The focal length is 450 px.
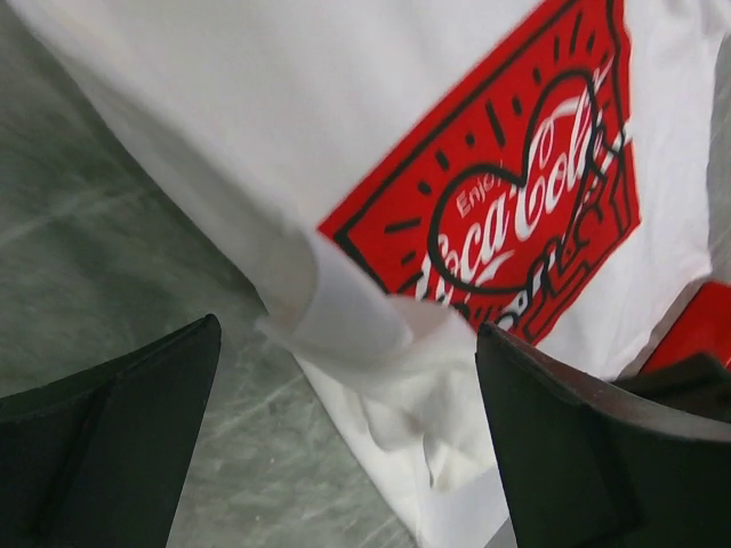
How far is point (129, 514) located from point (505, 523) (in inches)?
21.93

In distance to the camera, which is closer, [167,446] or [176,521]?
[167,446]

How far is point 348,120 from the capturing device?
0.669 feet

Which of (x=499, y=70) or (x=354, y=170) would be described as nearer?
(x=354, y=170)

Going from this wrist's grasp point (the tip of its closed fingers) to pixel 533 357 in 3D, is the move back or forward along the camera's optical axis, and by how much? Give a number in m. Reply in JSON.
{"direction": "back", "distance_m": 0.042}

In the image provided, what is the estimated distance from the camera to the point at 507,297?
1.120ft

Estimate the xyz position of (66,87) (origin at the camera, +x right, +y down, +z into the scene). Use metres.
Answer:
(-0.095, -0.061, 0.141)

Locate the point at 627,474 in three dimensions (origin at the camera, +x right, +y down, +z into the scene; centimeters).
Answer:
(3.8, 2.8, 6.3)

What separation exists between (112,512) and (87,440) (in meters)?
0.019

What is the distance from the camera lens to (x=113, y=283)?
17.3cm

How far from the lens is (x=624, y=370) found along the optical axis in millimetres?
579

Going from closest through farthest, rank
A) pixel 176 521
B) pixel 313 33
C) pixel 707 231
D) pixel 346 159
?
1. pixel 313 33
2. pixel 346 159
3. pixel 176 521
4. pixel 707 231

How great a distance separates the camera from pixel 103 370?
0.097m

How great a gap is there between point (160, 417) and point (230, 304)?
10.2 cm

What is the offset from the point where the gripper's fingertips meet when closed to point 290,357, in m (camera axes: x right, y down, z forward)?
(-0.033, 0.026, 0.090)

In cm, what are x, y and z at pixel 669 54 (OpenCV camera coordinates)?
(23.5, -17.1, 34.0)

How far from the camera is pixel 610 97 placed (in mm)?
319

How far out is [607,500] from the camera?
6.9 cm

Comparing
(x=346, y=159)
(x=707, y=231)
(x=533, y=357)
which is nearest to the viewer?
(x=533, y=357)

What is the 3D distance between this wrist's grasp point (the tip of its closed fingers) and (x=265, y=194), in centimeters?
7.8

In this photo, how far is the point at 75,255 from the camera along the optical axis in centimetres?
16.1

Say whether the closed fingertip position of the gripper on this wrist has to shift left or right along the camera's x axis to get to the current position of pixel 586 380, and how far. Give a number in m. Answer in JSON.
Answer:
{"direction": "right", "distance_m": 0.053}

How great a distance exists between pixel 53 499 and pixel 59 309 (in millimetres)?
116

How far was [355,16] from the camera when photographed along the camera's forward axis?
0.187m

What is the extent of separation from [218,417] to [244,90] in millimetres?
157

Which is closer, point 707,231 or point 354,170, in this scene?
point 354,170

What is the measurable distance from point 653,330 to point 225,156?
24.18 inches
